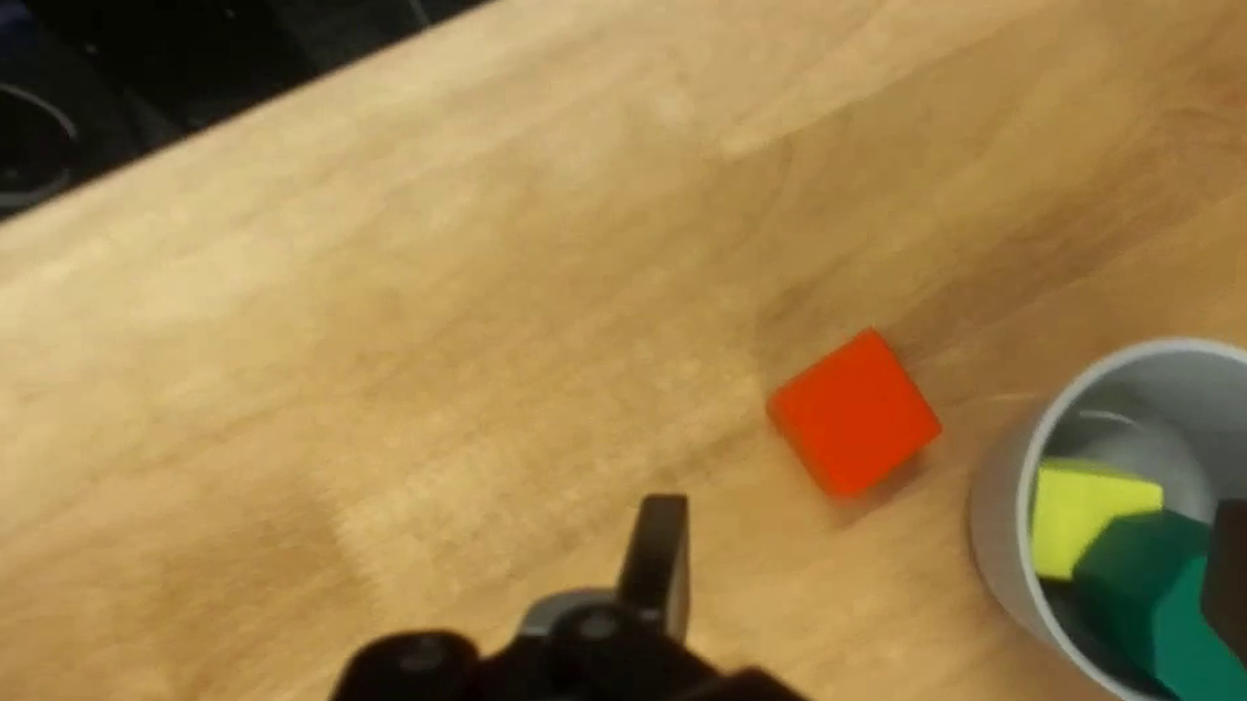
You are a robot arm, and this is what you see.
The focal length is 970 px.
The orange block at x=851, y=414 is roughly 3 centimetres across.
